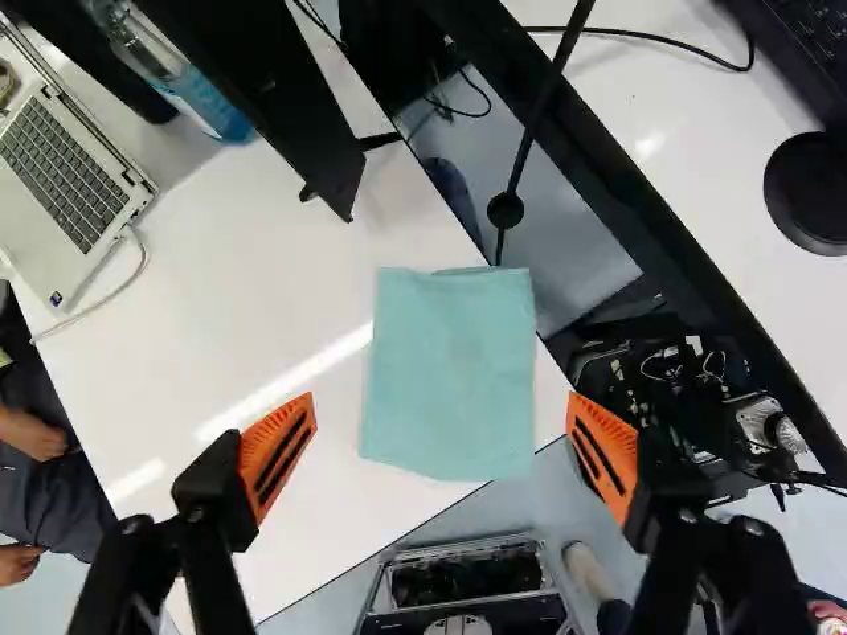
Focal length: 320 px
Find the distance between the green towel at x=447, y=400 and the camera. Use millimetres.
365 millimetres
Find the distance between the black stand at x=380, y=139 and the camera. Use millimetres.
397 millimetres
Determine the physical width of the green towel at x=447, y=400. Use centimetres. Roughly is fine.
19 centimetres
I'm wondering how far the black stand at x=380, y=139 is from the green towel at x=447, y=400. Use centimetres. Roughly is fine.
33 centimetres
